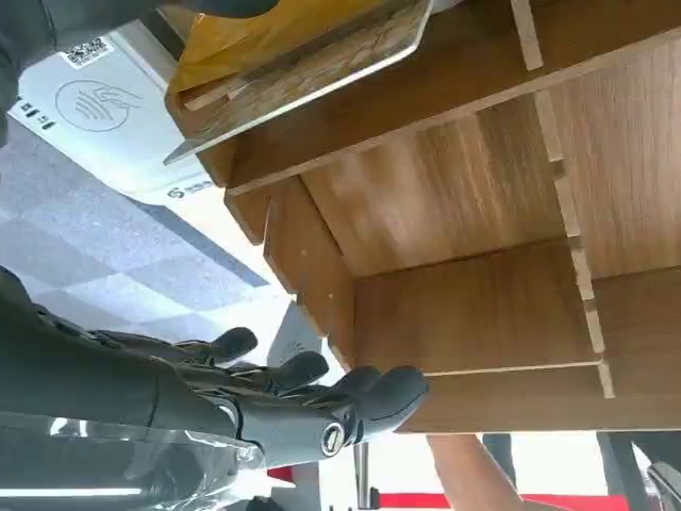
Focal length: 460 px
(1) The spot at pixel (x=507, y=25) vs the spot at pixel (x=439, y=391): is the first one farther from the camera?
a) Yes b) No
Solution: b)
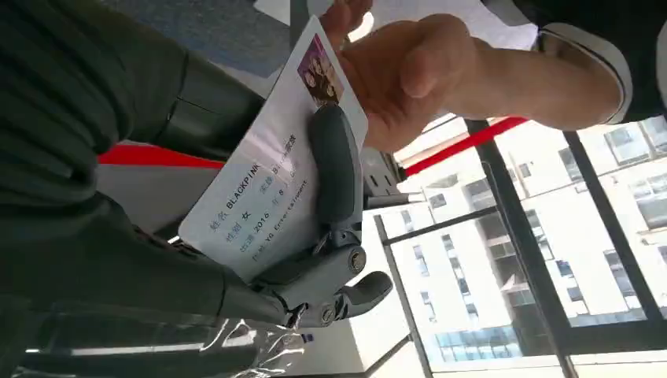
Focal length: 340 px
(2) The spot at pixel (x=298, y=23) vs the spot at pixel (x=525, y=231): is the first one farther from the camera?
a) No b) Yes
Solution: a)
